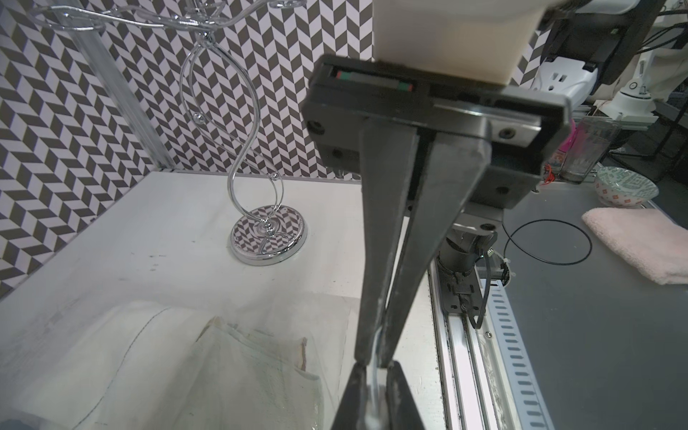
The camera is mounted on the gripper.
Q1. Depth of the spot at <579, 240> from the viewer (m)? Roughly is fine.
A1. It's 0.49 m away.

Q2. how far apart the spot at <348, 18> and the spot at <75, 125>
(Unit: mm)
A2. Just about 584 mm.

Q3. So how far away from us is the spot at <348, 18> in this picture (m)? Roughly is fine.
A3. The spot at <348, 18> sits about 0.45 m away.

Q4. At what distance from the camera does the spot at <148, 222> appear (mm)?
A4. Roughly 511 mm.

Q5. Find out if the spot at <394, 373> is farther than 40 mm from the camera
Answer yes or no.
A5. Yes.

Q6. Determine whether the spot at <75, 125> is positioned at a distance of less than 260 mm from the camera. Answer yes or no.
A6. No.

